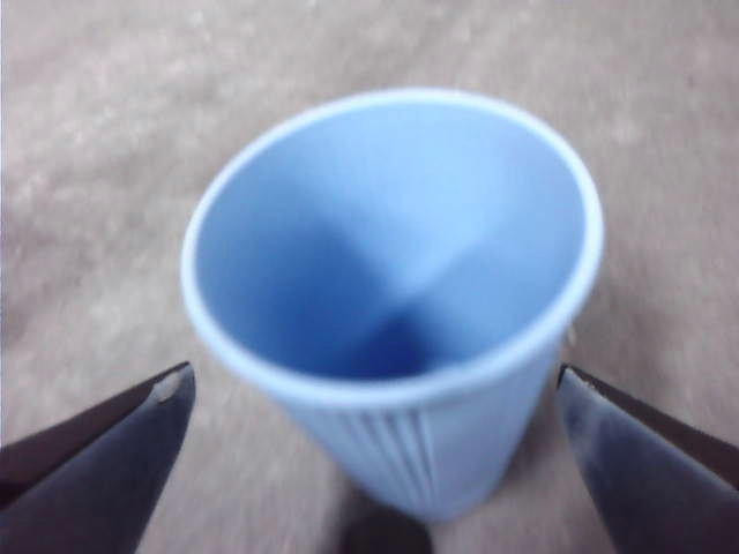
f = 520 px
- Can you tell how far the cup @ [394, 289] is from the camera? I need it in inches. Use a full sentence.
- The cup @ [394, 289] sits 6.4 inches from the camera.
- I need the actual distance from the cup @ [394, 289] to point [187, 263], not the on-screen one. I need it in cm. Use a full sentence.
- The segment joining the cup @ [394, 289] and point [187, 263] has a length of 7.4 centimeters.
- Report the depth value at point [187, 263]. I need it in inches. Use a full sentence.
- Point [187, 263] has a depth from the camera of 4.0 inches.
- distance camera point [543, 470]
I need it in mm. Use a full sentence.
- Point [543, 470] has a depth from the camera of 169 millimeters.
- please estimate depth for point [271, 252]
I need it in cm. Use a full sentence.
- Point [271, 252] sits 12.7 centimeters from the camera.
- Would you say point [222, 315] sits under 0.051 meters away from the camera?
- No
